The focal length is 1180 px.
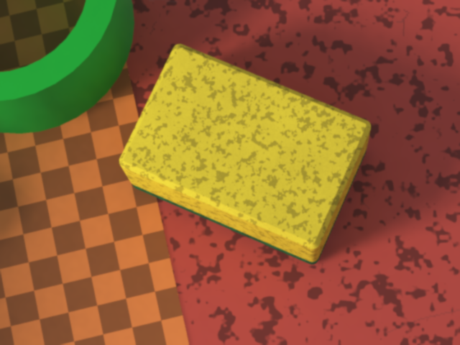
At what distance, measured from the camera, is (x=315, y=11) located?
527mm

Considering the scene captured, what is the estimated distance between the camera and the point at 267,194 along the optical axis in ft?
1.528

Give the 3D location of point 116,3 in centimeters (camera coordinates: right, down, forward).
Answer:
(-4.6, -6.9, 48.4)

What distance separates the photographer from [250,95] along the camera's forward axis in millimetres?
476

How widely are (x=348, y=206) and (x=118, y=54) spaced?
0.388 ft

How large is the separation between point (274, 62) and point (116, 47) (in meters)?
0.071

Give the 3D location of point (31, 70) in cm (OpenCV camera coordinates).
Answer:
(-8.0, -4.1, 47.7)

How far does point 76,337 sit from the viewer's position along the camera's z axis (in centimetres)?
49.8

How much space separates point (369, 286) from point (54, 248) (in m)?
0.136

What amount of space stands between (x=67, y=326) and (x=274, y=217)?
0.343 ft

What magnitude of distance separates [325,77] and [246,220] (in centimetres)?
8.8

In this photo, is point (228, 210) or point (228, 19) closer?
point (228, 210)

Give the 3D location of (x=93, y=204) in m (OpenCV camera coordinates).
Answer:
(-0.059, 0.014, 0.511)

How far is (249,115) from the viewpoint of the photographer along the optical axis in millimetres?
474

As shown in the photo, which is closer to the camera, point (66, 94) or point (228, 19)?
point (66, 94)

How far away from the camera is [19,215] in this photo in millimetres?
512

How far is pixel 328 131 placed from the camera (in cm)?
47.0

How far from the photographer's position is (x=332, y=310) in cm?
49.5

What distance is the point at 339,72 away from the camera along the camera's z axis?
519 millimetres

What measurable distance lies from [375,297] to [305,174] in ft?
0.218
